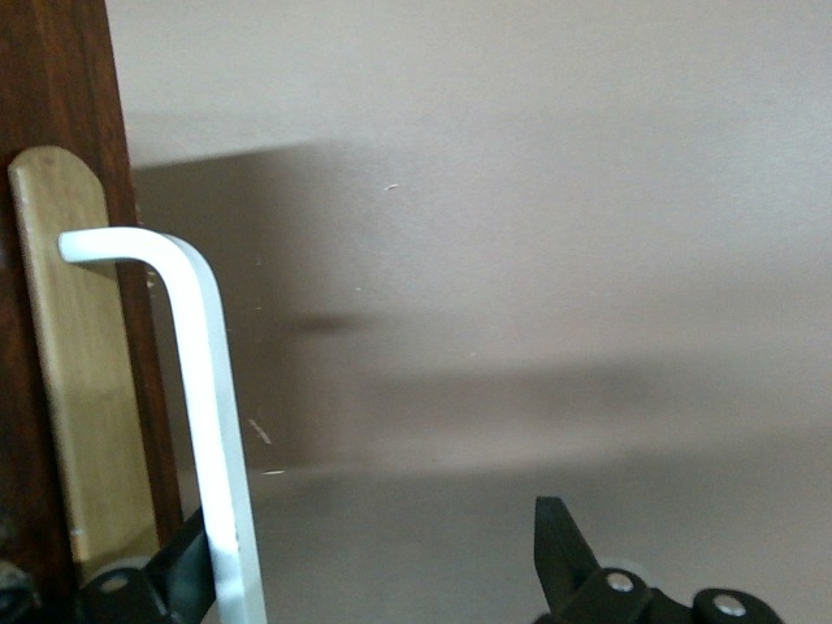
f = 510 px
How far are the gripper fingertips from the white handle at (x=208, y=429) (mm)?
69 mm.
